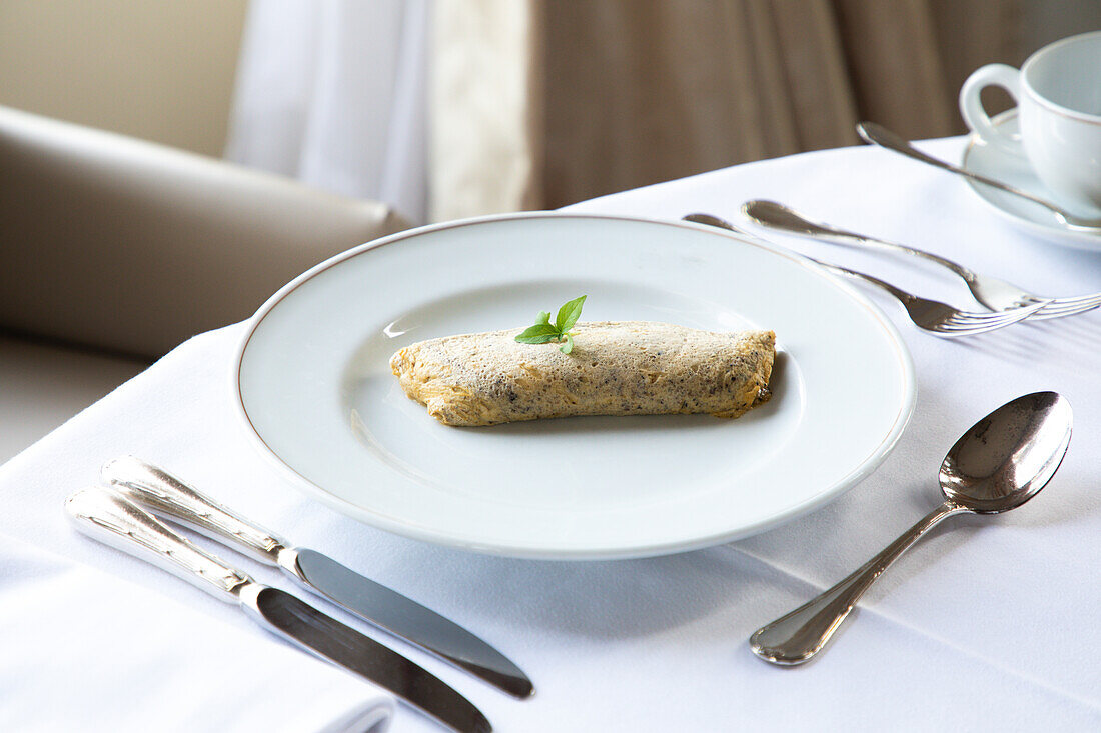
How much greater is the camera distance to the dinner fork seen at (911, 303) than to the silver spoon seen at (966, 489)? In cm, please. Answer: 12.8 centimetres more distance.
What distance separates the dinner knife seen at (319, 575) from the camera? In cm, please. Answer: 58.0 centimetres from the camera.
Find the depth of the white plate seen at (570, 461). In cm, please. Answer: Roughly 63.1 centimetres.
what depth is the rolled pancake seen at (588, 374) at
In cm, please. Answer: It's about 65.2 centimetres away.
